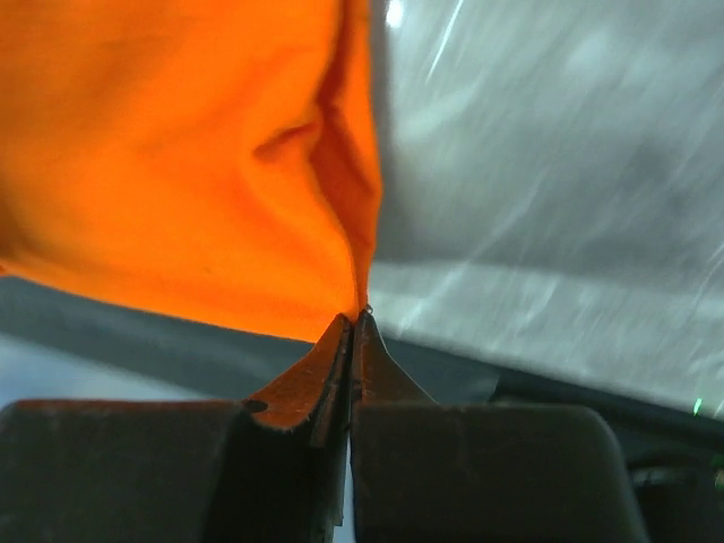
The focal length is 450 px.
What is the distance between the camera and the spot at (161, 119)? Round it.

~15 cm.

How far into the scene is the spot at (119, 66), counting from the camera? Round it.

~14 cm.

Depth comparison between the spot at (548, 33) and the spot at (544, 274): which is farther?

The spot at (544, 274).

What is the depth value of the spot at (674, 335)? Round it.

~17 cm.

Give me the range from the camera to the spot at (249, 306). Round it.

~19 cm.

